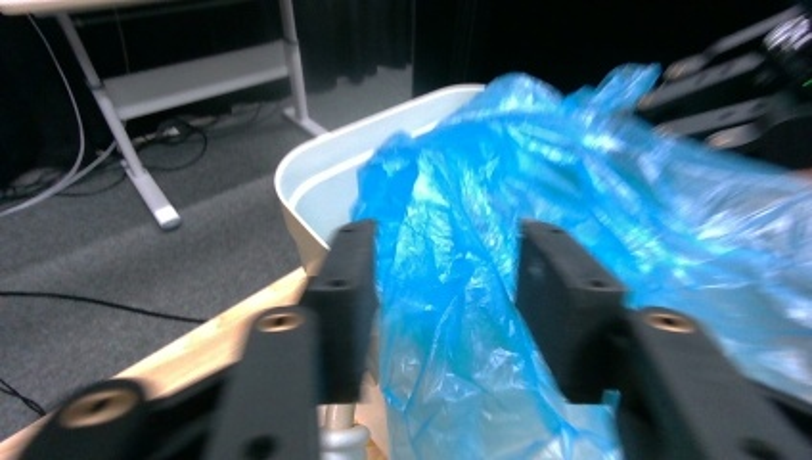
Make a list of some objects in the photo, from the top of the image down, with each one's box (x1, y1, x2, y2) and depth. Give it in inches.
1. white desk: [0, 0, 326, 230], 57.8 in
2. white plastic bin: [276, 84, 483, 452], 8.9 in
3. black cable: [140, 119, 209, 172], 73.8 in
4. black cable: [0, 171, 63, 203], 62.0 in

